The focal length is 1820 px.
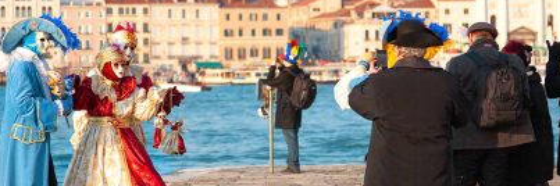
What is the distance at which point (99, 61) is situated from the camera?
409 inches

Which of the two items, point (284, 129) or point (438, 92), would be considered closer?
point (438, 92)

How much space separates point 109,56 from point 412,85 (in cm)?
325

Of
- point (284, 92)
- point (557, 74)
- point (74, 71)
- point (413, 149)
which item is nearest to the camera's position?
point (413, 149)

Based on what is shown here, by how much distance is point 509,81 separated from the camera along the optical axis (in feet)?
28.4

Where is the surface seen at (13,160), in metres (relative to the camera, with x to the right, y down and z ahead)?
(-1.45, 0.37, 9.93)

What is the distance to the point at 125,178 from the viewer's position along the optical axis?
32.8ft

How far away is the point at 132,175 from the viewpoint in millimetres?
10066

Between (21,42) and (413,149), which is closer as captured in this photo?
(413,149)

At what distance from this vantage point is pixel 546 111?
9227 millimetres

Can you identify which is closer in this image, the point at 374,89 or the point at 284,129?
the point at 374,89

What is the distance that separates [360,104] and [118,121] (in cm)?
295

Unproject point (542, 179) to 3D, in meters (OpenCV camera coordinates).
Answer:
(1.31, 0.43, 9.05)

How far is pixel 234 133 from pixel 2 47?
112ft

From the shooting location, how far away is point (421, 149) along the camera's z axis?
7436 millimetres

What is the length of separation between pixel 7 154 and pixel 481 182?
2.69m

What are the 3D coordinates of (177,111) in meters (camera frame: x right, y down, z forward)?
(-3.86, 0.70, 68.37)

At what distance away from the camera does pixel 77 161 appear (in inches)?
398

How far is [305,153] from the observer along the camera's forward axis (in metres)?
30.1

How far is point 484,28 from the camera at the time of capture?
923 centimetres

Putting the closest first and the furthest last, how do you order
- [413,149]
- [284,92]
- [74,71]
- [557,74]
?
[413,149]
[557,74]
[74,71]
[284,92]

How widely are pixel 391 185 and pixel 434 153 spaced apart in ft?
0.72

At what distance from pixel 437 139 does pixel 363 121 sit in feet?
170
